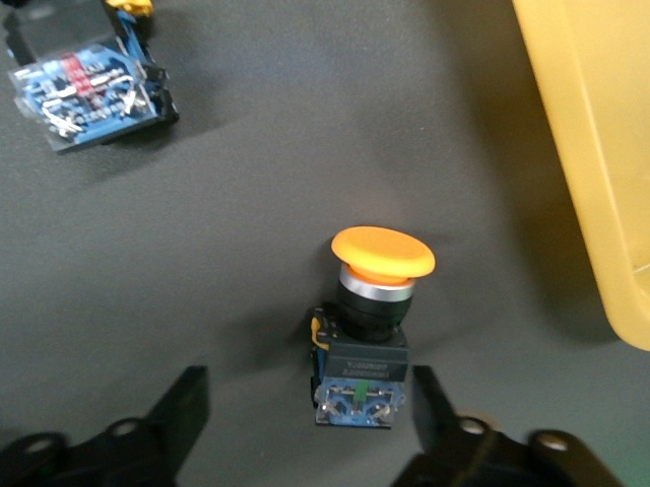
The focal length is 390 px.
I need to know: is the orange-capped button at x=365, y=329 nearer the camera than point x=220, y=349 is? Yes
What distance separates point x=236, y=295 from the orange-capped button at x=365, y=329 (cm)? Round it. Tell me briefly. The straight-line distance between point x=236, y=295 and the orange-capped button at x=365, y=329 is 6 centimeters.
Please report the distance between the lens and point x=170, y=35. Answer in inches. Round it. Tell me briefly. The range from the camera to point x=170, y=35 is 5 inches.
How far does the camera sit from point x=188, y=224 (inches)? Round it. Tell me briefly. Measured from the camera, point x=188, y=224 is 6 inches away.
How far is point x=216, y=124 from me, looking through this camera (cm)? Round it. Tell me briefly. The distance between the lens and point x=216, y=124 is 15 centimeters.
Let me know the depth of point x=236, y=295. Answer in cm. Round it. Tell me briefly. The distance between the lens and point x=236, y=295 is 17 centimeters.
